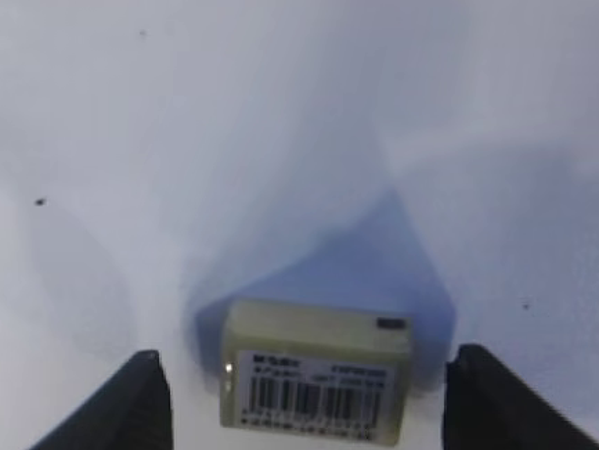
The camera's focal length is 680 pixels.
> I want to know how far the spot at pixel (538, 101) is from the spot at pixel (176, 299). Give it in inches. Roughly is fine. Spell it out.
three inches
> what depth is the eraser near (314, 373) at
Give it in inches. Roughly is fine. Spell it out.
five inches
> Need the farther of the spot at pixel (176, 299) and the spot at pixel (538, 101) from the camera.
the spot at pixel (176, 299)
> Depth ordering question: the spot at pixel (14, 407) in front of the spot at pixel (248, 398) relative to the camera?
nope
> Judging from the image, how far is the eraser near (314, 373) from the spot at pixel (14, 407)? Give it in inches. Roughly is fine. Spell it out.
three inches
> Give an estimate of the distance between the spot at pixel (248, 398) and the spot at pixel (515, 320). Give it in inches. Roughly is fine. Spell it out.
two inches
